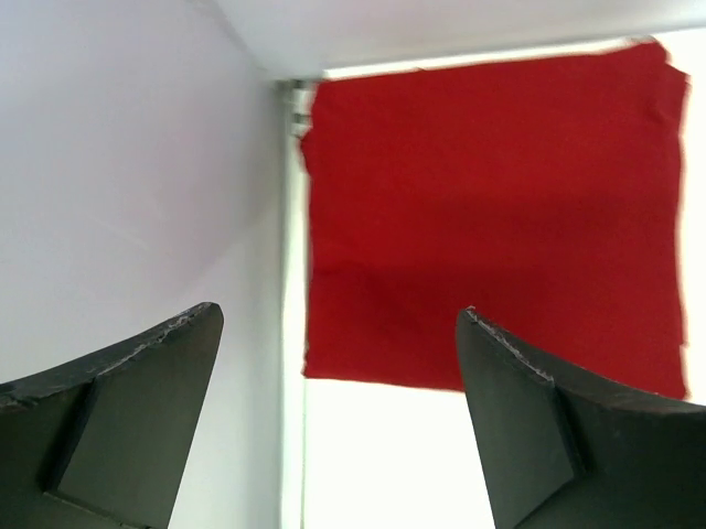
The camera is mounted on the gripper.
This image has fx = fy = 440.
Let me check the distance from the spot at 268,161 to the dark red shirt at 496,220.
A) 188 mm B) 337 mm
A
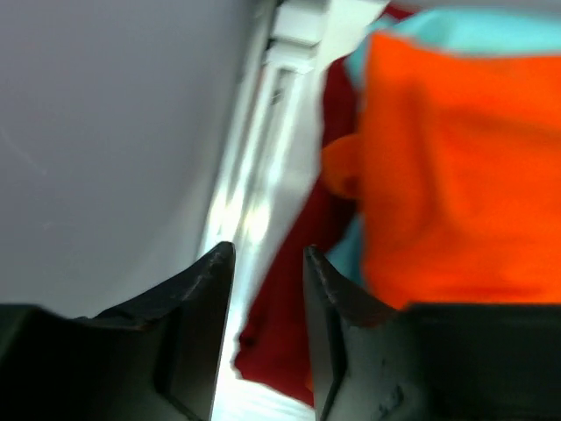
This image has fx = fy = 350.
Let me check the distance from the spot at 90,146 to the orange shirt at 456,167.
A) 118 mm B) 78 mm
A
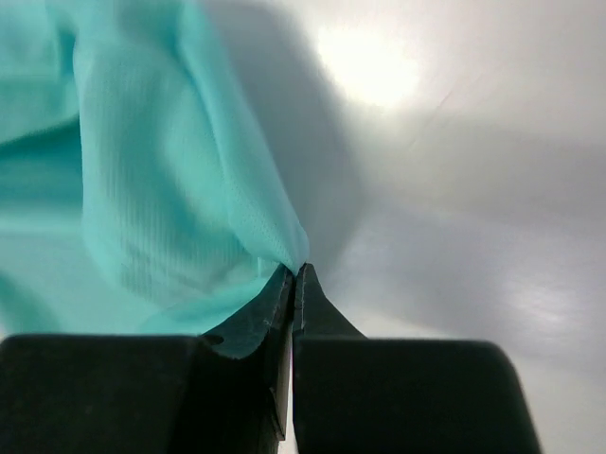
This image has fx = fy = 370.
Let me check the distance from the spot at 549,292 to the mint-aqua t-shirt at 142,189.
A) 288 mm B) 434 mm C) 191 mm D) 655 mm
C
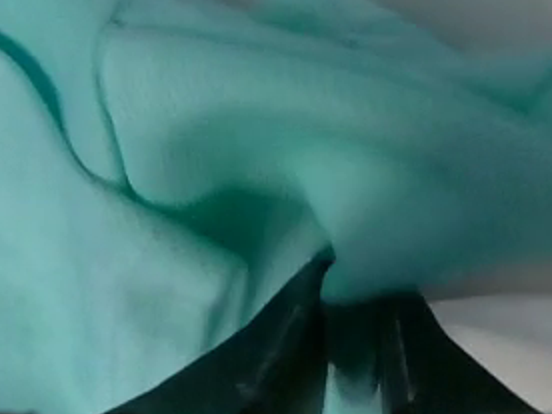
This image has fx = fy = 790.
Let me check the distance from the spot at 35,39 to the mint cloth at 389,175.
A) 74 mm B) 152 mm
A
